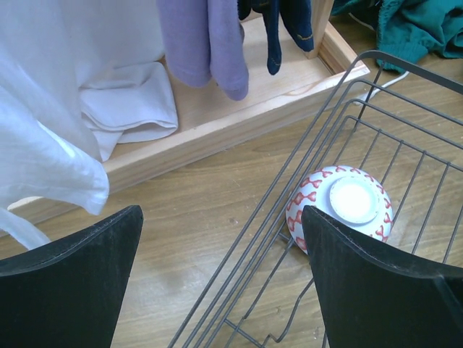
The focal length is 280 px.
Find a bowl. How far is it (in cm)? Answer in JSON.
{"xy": [343, 191], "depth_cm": 28.1}
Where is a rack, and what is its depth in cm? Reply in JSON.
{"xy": [215, 123], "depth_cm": 35.1}
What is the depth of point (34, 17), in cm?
20.9
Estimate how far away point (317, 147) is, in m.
0.39
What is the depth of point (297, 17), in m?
0.22
